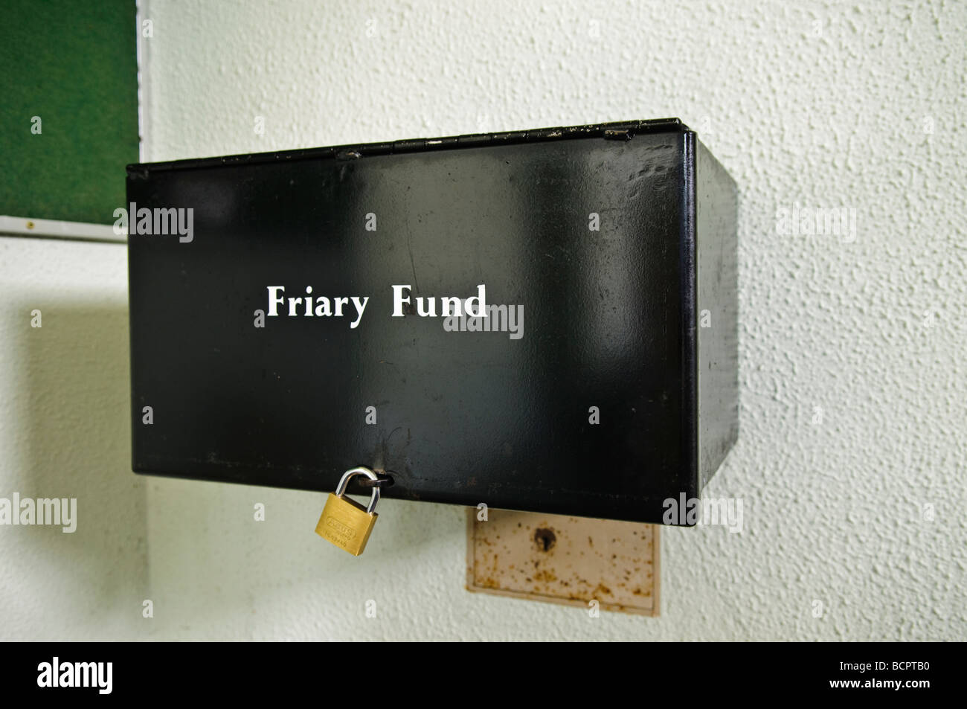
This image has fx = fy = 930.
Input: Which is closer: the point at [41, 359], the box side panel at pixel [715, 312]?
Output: box side panel at pixel [715, 312]
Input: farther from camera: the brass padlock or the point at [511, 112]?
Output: point at [511, 112]
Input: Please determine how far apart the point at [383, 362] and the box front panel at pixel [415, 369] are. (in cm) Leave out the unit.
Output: 1.9
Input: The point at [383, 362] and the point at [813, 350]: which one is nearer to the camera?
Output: point at [383, 362]
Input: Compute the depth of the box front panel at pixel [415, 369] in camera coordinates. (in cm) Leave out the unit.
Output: 49.7
